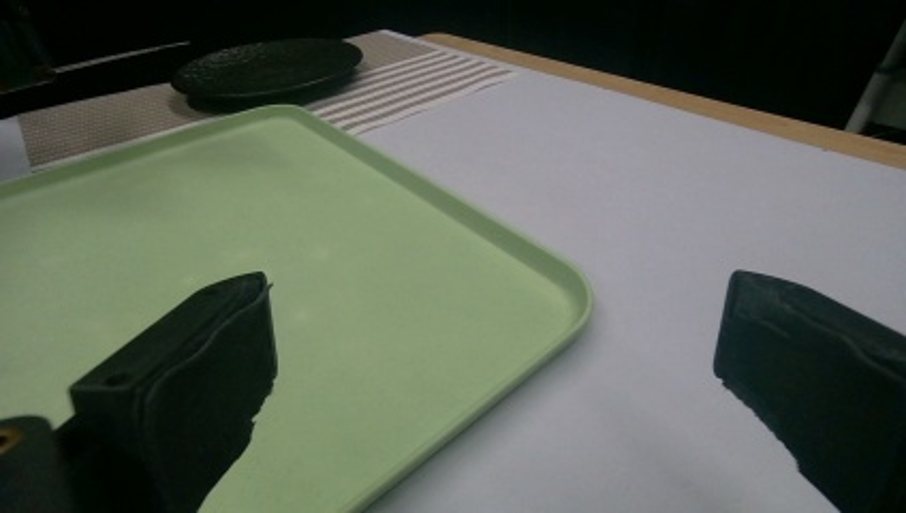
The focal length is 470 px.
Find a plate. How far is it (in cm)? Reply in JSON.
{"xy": [253, 71], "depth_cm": 53.0}
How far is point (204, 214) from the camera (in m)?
0.310
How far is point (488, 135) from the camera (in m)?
0.388
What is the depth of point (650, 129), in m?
0.383
